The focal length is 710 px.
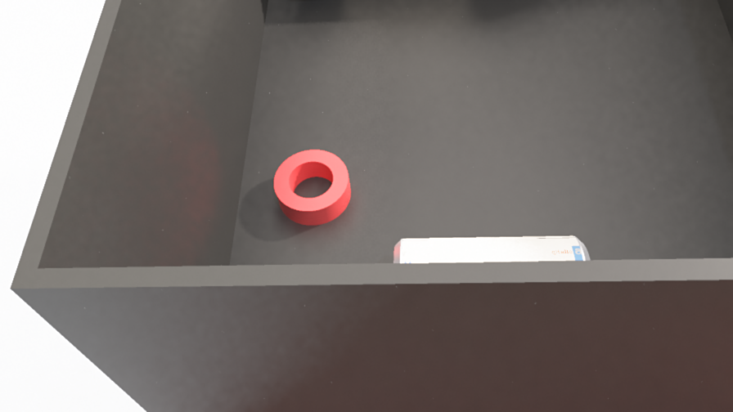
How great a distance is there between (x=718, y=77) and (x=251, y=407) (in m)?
0.434

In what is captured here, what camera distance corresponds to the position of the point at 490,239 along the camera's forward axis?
0.415 metres

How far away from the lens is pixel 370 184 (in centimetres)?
52.1

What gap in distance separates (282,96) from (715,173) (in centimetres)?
33.0

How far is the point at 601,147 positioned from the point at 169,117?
1.026ft

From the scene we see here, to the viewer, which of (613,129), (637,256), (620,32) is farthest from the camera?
(620,32)

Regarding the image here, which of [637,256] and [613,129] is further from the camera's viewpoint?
[613,129]

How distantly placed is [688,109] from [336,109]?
0.268 metres

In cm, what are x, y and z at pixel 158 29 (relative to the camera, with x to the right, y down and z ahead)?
(-10.8, -9.1, 36.7)

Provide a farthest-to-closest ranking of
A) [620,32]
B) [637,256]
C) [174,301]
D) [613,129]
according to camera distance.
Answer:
[620,32], [613,129], [637,256], [174,301]

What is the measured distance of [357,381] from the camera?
1.031ft

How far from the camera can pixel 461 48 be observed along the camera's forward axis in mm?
589

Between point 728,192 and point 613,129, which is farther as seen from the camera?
point 613,129

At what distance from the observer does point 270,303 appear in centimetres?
24.9

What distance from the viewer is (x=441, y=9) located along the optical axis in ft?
2.021

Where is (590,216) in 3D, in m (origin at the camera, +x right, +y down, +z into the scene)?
(0.155, 0.007, 0.492)

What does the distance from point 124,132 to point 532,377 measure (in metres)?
0.211

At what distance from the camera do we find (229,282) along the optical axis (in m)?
0.239

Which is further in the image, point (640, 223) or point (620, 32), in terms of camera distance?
point (620, 32)

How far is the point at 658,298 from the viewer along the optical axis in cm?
23.8

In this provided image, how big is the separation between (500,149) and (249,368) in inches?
11.53

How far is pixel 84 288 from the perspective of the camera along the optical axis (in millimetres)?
243

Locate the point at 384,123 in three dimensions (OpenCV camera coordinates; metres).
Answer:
(0.014, -0.064, 0.552)
